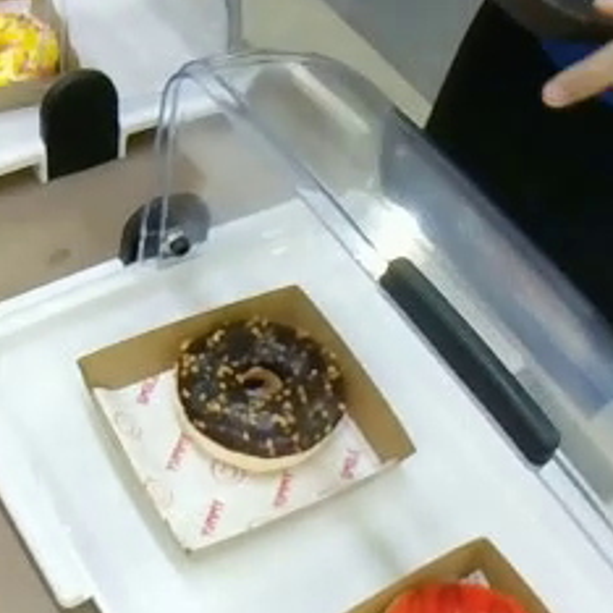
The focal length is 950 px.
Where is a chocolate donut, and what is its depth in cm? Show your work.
Position in the image: (258, 386)
Endpoints: (176, 394), (341, 394)
Apparent size = 341 - 176 = 165 px
Actual size ≈ 8.8 cm
Distance = focal length × actual size / apparent size = 950 × 8.8 / 165 = 50.7 cm
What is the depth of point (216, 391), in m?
0.50
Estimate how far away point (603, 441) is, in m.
0.33
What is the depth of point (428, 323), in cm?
33.9
